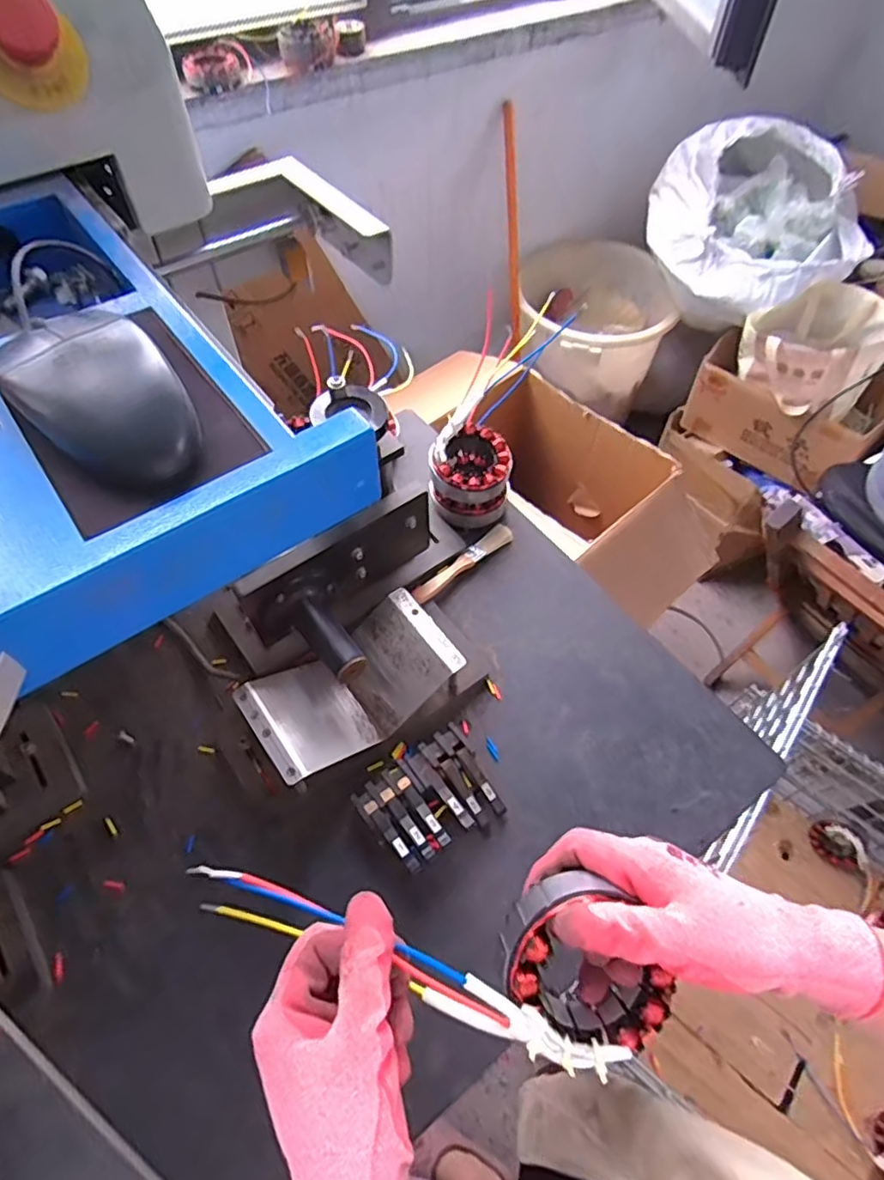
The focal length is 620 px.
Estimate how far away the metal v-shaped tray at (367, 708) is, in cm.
56.2
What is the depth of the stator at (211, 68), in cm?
99.8
